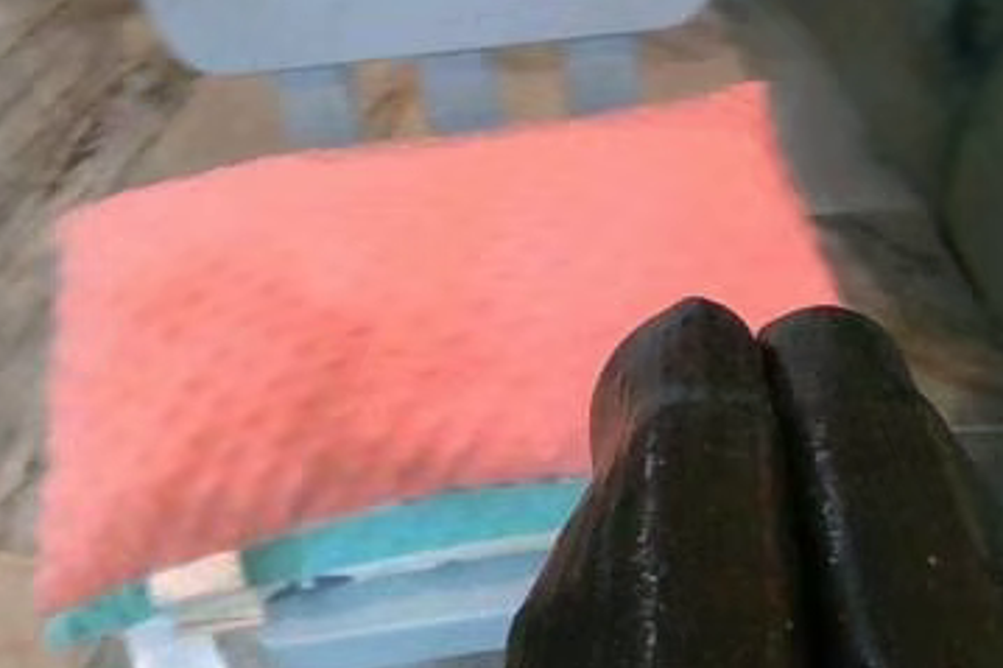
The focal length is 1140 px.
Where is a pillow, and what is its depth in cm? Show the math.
Pixel: (398, 308)
Endpoints: (48, 413), (804, 214)
Span in pixels = √((804 - 48)² + (413 - 214)²) = 782 px
Physical span ≈ 41.0 cm
Depth = focal length × physical span / span in pixels = 1140 × 41.0 / 782 = 59.8 cm
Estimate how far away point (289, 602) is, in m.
0.625
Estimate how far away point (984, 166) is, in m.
1.027
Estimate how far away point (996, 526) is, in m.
0.070
